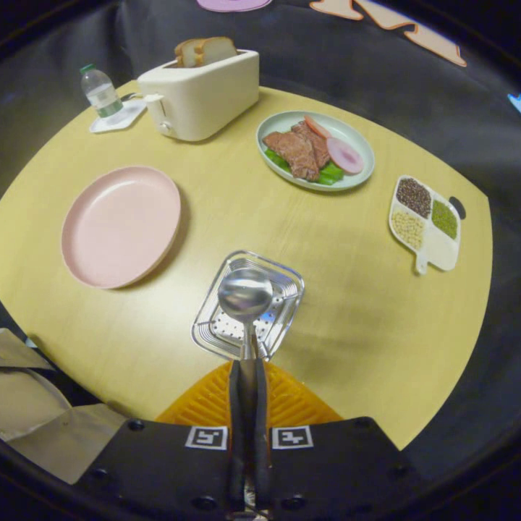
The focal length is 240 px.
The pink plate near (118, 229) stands 1.0 inches high.
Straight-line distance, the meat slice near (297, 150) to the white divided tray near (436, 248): 10.9 inches.
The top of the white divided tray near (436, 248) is 0.9 inches above the table.
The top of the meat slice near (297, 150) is 1.9 inches above the table.
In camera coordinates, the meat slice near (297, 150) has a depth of 11.8 inches.
